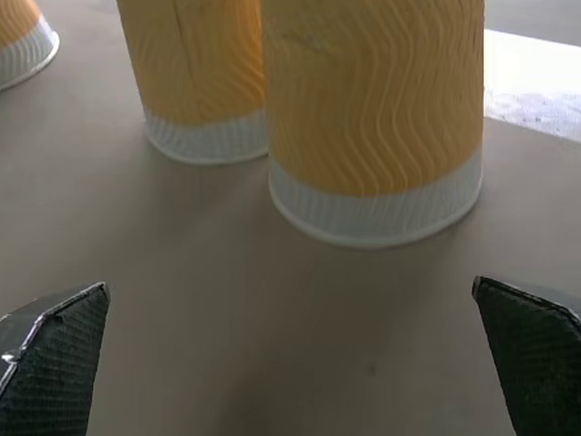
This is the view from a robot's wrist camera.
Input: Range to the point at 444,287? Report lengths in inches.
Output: Around 6.0 in.
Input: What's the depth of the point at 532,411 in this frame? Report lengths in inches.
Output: Around 3.3 in.
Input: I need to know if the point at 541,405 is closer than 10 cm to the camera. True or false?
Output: True.
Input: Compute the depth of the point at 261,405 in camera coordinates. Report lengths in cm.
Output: Around 13.1 cm.
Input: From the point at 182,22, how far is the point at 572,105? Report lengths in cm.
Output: Around 14.6 cm.
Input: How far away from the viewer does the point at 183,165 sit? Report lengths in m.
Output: Around 0.206 m.
